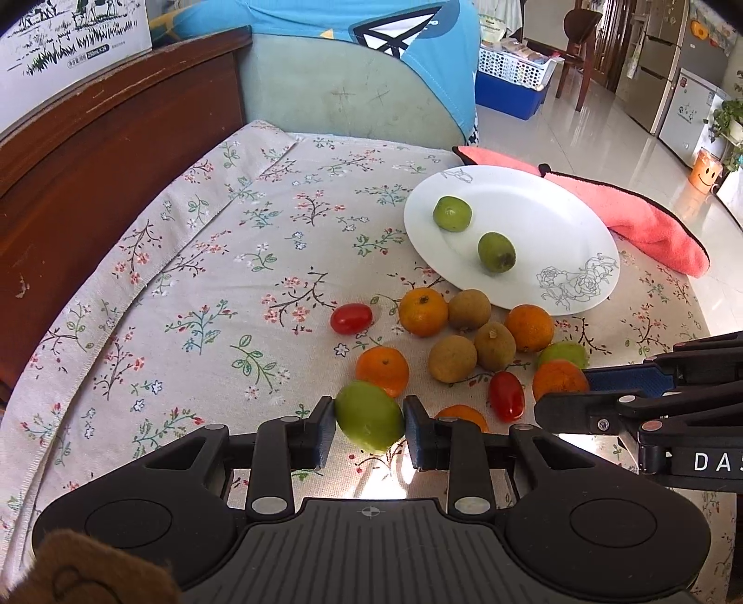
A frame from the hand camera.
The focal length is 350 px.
Q1. What would you say the width of the green fruit at [367, 414] is?
A1. 0.032 metres

Q2. What distance separates the white plate from the camera?
A2. 0.261 metres

Q3. Work out how far the wooden headboard is from the camera's viewpoint.
A3. 0.212 metres

